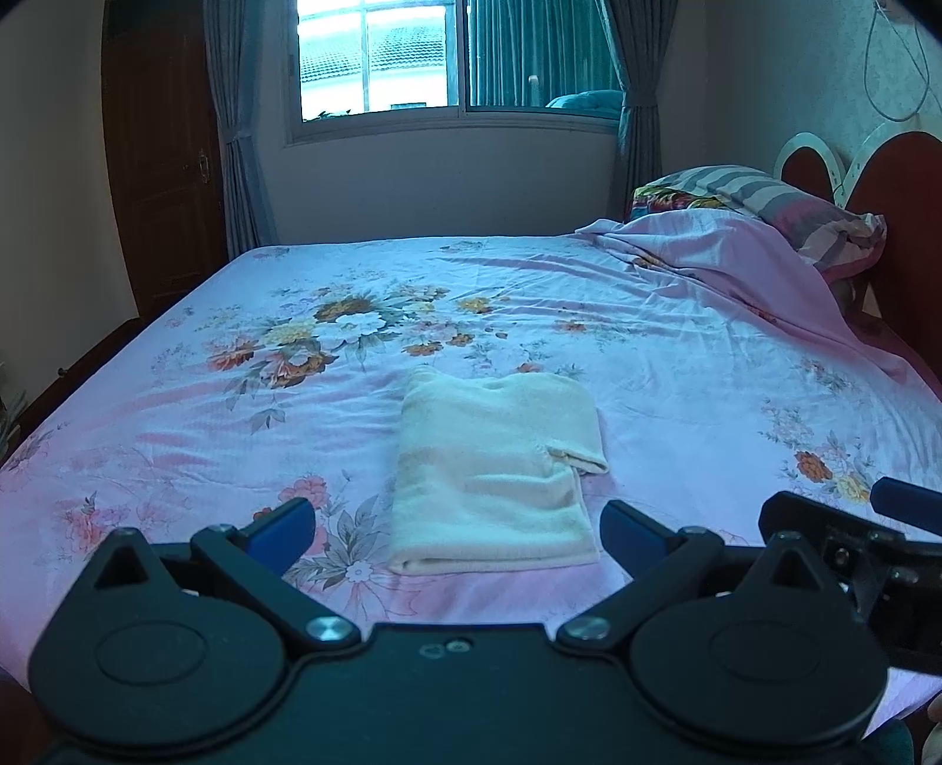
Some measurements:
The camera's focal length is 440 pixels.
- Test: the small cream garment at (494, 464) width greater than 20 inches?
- No.
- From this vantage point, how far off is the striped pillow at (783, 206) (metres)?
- About 0.795 metres from the camera.
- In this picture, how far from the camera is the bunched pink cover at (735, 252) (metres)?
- Somewhere near 0.807 metres.
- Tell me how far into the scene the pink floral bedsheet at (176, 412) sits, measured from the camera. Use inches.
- Approximately 23.1 inches.
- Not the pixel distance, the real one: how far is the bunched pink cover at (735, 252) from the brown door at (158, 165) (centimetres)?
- roughly 267.6 centimetres
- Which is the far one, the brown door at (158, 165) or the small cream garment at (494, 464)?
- It's the brown door.
